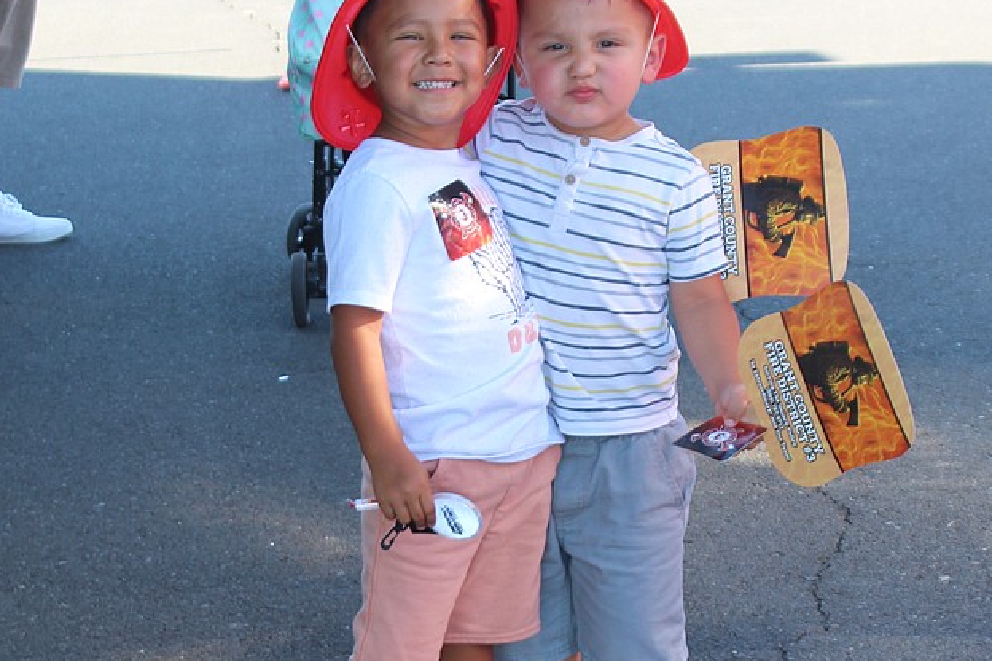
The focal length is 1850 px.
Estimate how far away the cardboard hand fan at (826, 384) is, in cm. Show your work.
Edges: (800, 300), (867, 466)
Actual size ≈ 24.5 cm
Size in the image = √((867 - 800)² + (466 - 300)²) = 179 px
Depth = focal length × actual size / size in the image = 1850 × 24.5 / 179 = 253.2 cm
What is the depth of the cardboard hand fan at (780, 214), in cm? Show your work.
Edges: (772, 133), (800, 296)
Actual size ≈ 23.8 cm
Size in the image = √((800 - 772)² + (296 - 133)²) = 165 px
Depth = focal length × actual size / size in the image = 1850 × 23.8 / 165 = 266.8 cm
